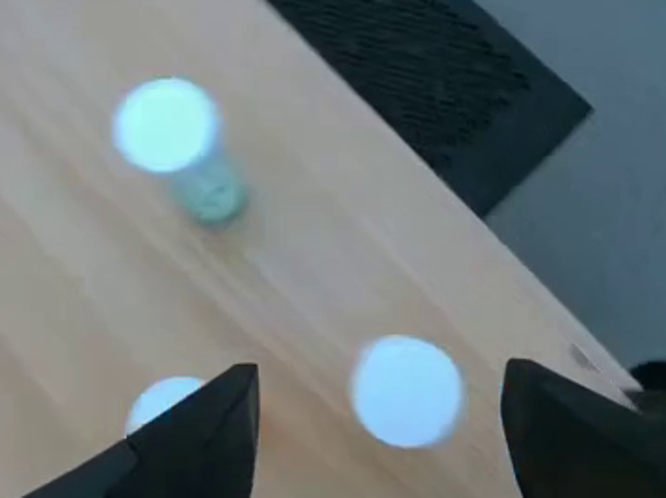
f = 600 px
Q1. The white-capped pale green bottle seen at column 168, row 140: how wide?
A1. 0.9 in

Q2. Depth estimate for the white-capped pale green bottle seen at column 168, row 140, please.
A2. 6.1 in

